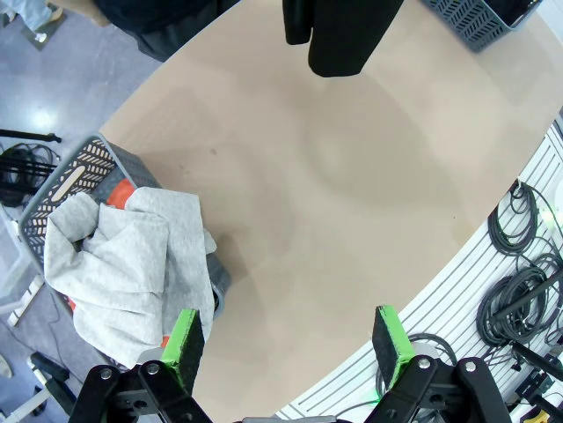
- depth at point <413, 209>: 49.5 cm
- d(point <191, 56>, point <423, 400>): 57.0 cm
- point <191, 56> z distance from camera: 49.8 cm
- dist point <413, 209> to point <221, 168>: 32.0 cm
